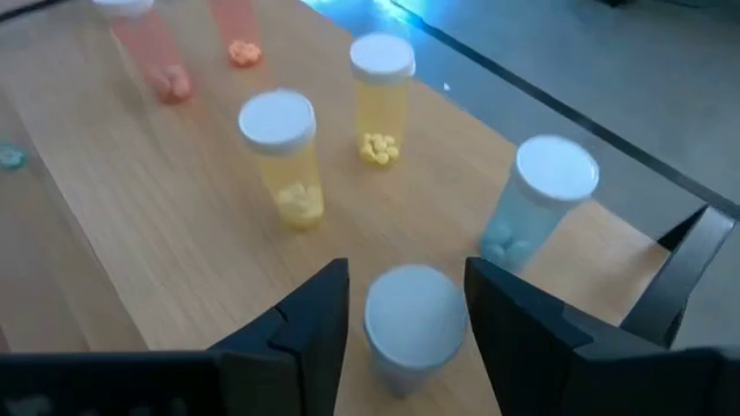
| fingertips → the yellow bottle @ column 275, row 114 | 2.9 inches |
| the pink bottle @ column 142, row 34 lateral side relative to the gripper | left |
| jaw tips to the pink bottle @ column 142, row 34 forward along the approach axis | 4.3 inches |
| Image-frame vertical shift to point the fingers at the pink bottle @ column 142, row 34 | up |
